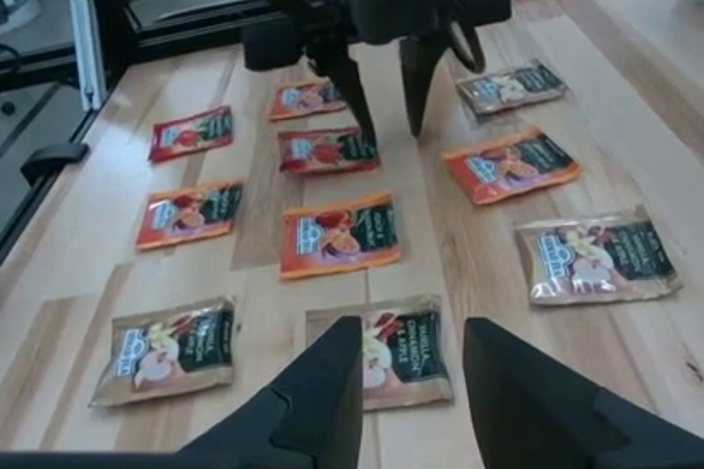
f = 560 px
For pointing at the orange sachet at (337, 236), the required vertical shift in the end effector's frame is down.
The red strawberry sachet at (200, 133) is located 442 millimetres from the end effector's fingertips.
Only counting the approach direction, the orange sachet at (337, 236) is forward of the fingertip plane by 242 millimetres.
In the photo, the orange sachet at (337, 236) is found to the left of the gripper.
